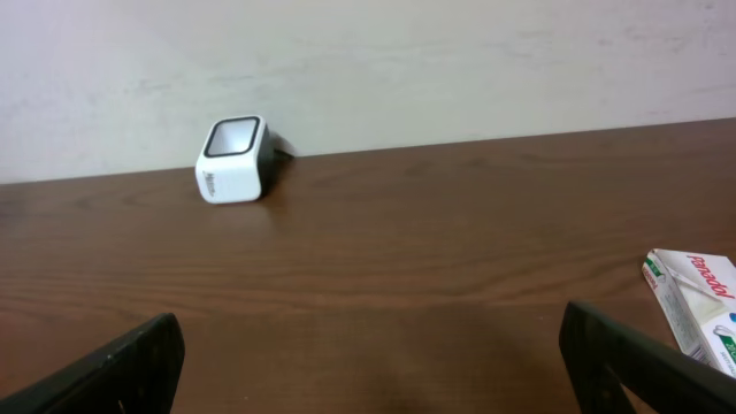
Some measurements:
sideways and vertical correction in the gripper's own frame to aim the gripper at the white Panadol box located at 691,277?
0.233 metres to the right / 0.086 metres down

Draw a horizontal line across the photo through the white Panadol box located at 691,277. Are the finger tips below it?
yes

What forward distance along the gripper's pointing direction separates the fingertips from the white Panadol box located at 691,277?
approx. 0.149 metres

